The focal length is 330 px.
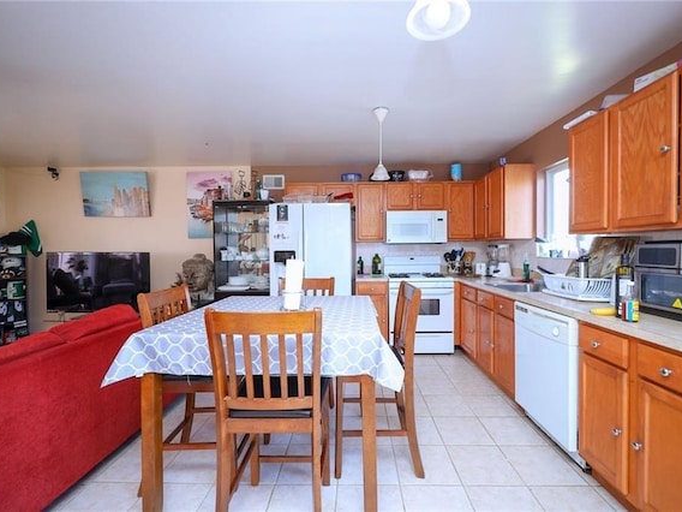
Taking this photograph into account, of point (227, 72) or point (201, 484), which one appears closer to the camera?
point (201, 484)

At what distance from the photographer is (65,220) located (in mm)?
4686

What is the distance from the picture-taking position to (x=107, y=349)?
185cm

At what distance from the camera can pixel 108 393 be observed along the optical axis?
6.08 ft

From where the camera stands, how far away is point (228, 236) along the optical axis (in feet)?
13.0

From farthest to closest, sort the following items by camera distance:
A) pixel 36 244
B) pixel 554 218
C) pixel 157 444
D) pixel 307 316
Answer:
pixel 36 244 > pixel 554 218 > pixel 157 444 > pixel 307 316

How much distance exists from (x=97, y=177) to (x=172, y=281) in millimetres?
1729

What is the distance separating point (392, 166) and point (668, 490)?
3934 millimetres

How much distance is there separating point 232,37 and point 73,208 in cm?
429

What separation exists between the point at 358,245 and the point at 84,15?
335 cm

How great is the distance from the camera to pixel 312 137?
3.35 metres

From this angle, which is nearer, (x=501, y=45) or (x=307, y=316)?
(x=307, y=316)

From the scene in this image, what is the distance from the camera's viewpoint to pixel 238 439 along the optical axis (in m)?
2.14

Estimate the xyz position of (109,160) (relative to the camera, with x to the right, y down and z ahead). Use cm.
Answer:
(-294, -122, 425)

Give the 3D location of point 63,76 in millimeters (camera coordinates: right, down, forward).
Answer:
(-1806, -1169, 2182)

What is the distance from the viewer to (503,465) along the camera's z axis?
5.97 ft

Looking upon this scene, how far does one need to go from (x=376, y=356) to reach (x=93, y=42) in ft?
7.29

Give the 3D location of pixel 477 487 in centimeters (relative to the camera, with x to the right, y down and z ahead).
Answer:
(70, 118, 166)

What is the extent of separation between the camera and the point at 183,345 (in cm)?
139

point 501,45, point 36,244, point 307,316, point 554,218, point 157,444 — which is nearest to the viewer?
point 307,316

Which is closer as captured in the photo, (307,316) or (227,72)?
(307,316)

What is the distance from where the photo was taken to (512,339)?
96.2 inches

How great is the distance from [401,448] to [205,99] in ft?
9.16
